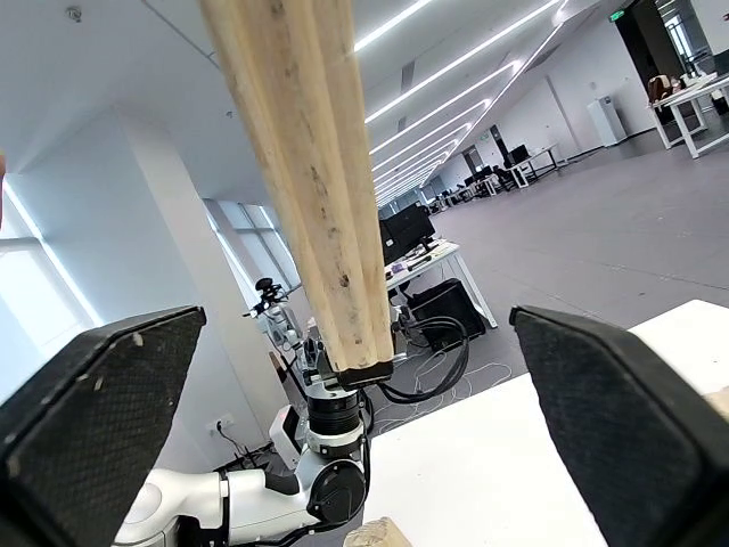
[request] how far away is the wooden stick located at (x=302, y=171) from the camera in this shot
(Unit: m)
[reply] 0.124m
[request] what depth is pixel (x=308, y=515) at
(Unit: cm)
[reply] 35.8cm
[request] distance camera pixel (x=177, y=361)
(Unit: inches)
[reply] 3.4in
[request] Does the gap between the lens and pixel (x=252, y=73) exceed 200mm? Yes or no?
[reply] no
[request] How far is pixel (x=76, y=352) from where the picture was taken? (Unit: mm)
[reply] 62mm
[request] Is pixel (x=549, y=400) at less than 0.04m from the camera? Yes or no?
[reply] no
